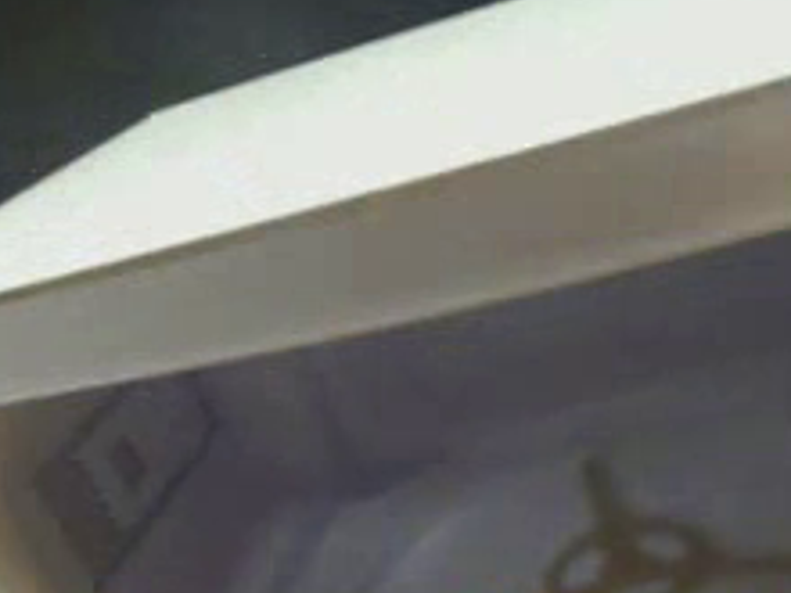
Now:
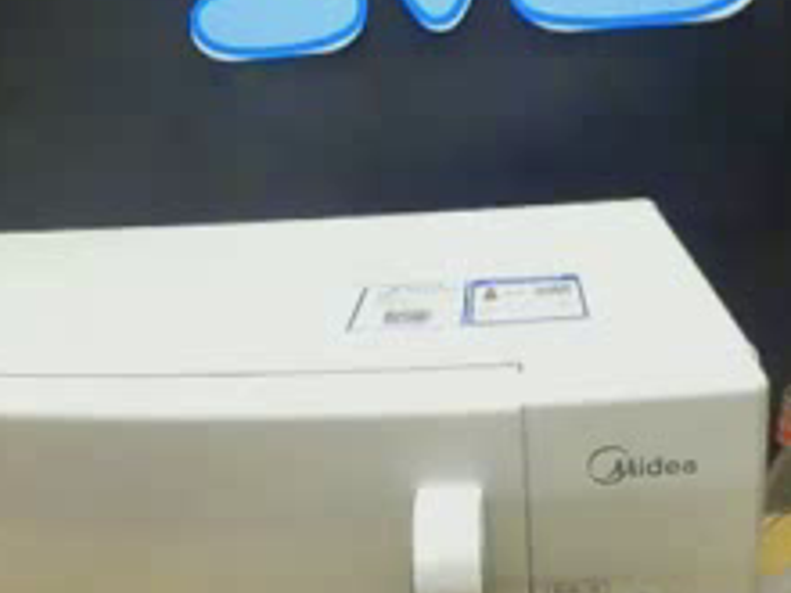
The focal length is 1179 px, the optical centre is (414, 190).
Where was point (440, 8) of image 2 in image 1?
out of view
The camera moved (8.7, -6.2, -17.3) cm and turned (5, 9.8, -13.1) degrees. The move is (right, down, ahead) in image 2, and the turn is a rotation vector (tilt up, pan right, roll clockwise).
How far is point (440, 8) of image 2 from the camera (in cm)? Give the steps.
Same point in image 1: out of view, so can't triangulate
Depth by eye ≈ 69.4 cm
